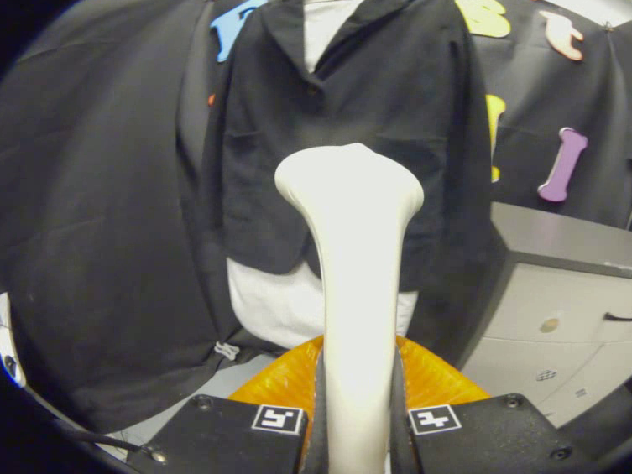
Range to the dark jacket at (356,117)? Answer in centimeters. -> I'd say 33.3 centimeters.
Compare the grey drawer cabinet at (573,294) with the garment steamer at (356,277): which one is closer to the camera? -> Looks like the garment steamer.
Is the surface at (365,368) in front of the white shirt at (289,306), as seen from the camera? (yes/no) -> yes
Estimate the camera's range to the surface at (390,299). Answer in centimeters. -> Approximately 12.4 centimeters.
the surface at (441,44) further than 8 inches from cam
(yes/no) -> yes
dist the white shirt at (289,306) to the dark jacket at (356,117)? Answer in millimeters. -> That's roughly 339 millimeters.
